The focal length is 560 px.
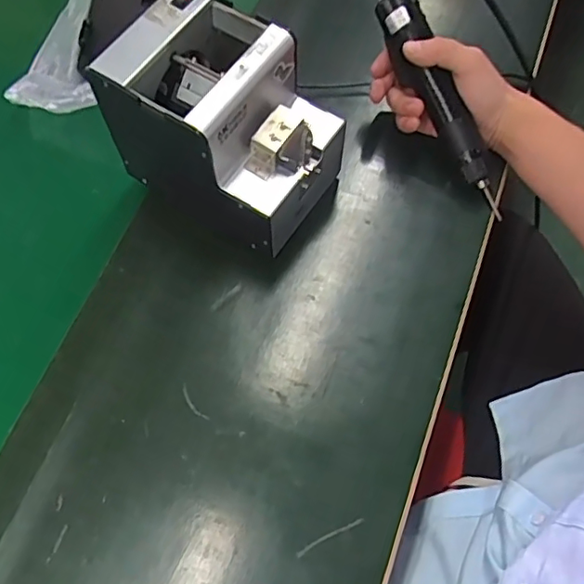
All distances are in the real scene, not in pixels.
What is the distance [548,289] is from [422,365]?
35.7 cm

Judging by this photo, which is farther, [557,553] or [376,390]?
[376,390]

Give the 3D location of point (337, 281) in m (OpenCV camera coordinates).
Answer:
(0.043, -0.009, 0.538)

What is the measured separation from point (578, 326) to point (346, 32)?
0.475 m

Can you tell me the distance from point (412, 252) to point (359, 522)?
0.259m

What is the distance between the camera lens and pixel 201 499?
17.79 inches

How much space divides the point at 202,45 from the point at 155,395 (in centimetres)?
32.3

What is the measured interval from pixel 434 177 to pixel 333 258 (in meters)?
0.147

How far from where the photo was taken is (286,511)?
0.448m

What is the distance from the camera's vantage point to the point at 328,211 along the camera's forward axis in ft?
2.080

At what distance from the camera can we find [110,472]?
0.463 metres

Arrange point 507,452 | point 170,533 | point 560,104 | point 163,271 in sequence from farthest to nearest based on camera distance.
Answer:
point 560,104, point 507,452, point 163,271, point 170,533

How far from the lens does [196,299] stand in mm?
538

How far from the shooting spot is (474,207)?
0.572 m

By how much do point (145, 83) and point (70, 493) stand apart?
0.355m

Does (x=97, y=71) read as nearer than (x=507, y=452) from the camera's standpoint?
Yes

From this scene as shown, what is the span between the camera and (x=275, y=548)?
0.435 meters

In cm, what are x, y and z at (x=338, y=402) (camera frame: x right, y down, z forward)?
(4.1, 9.7, 48.4)

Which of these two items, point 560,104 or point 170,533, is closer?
point 170,533

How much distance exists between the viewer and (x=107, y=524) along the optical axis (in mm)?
445

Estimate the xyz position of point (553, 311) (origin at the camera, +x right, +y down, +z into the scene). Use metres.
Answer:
(0.345, 0.027, 0.741)

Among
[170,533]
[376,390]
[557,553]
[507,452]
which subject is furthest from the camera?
[507,452]

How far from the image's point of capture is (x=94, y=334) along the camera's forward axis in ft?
1.674
